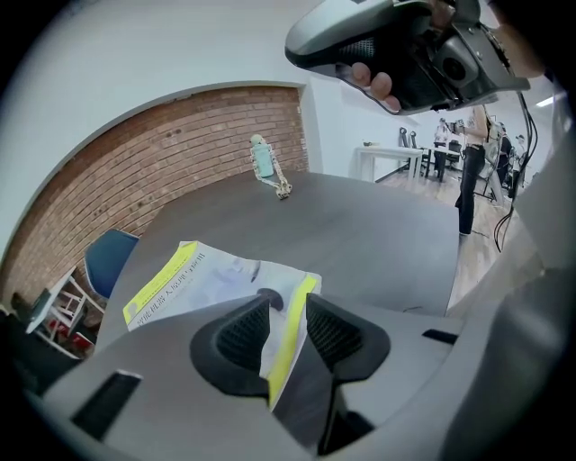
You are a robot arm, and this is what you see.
Q1. Which is at a greater distance from the camera, the dark table @ (378, 244) or point (180, 196)? Answer in JSON.
A1. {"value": "point (180, 196)"}

Q2. Tell me which of point (266, 255) and point (339, 149) is more distant from the lens. Answer in JSON.
A2. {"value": "point (339, 149)"}

Q3. Point (339, 152) vs point (319, 122), which is nearer the lens? Answer in JSON.
A3. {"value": "point (319, 122)"}

Q4. Check which of point (384, 214) and point (196, 176) is farther from the camera. Answer in JSON.
A4. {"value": "point (196, 176)"}

